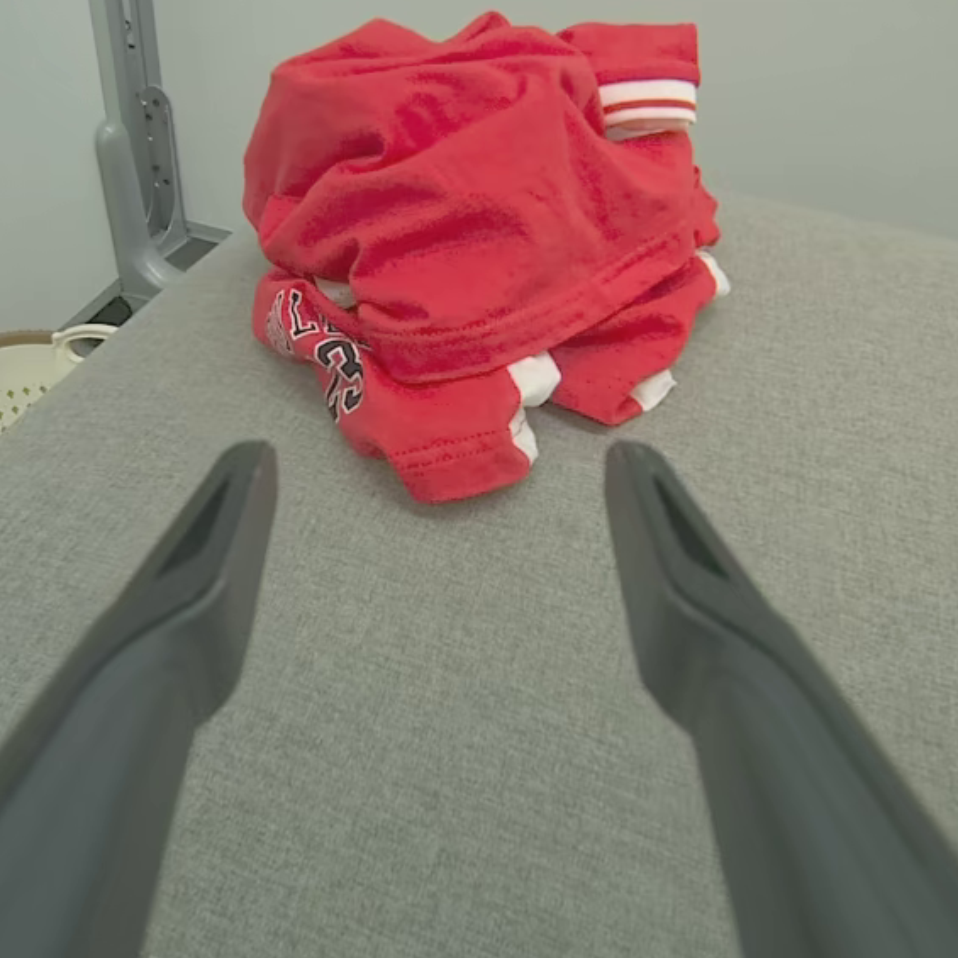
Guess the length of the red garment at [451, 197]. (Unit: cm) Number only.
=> 19.0
